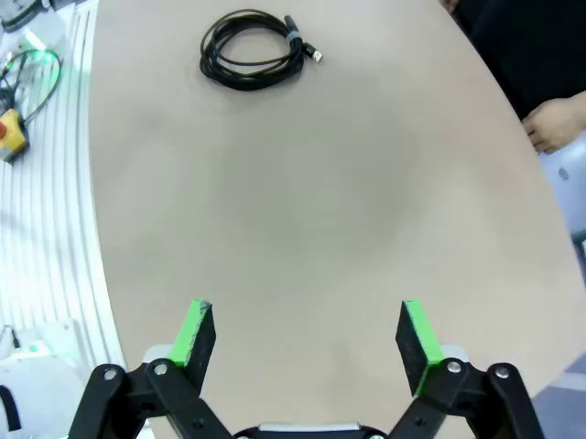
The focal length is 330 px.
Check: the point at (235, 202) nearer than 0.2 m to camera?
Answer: no
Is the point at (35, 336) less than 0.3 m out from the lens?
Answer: no
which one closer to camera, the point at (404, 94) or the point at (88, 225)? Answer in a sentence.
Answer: Comparing the point at (404, 94) and the point at (88, 225), the smaller distance from the camera belongs to the point at (404, 94).
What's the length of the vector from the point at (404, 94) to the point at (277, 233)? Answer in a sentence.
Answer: The distance separating the point at (404, 94) and the point at (277, 233) is roughly 0.250 m.
